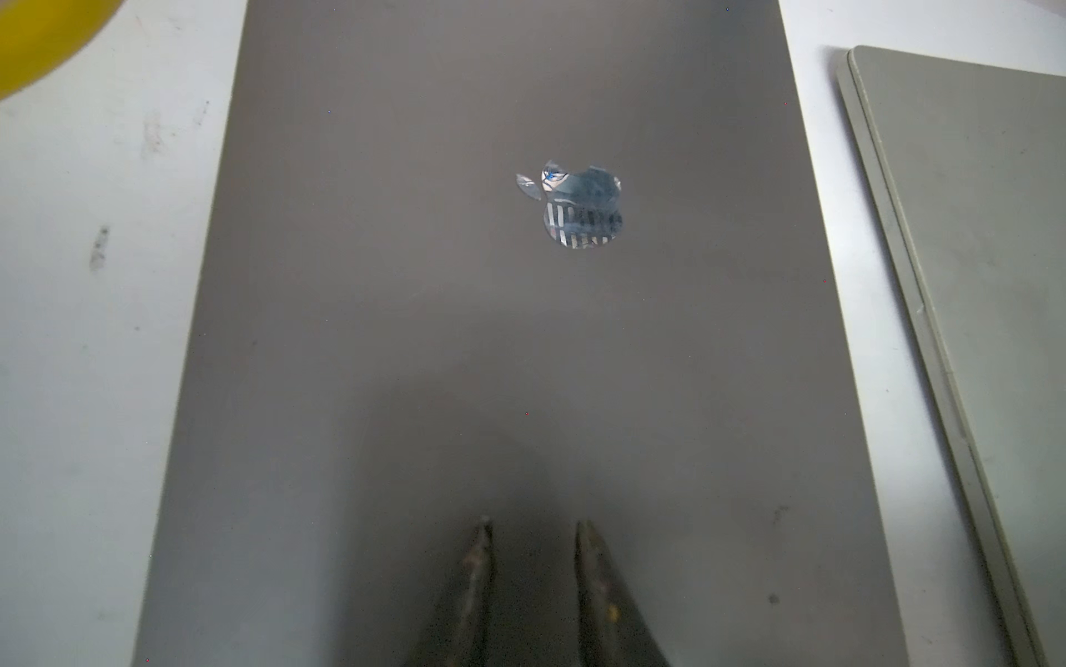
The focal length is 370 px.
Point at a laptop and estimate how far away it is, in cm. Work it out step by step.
Pixel: (519, 346)
Edge pixels: (191, 333), (843, 333)
Apparent span = 843 - 191 = 652 px
True span: about 20.6 cm
Depth = focal length * true span / apparent span = 370 * 20.6 / 652 = 11.7 cm
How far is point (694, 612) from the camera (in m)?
0.107
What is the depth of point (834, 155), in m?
0.177
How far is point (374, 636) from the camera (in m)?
0.089
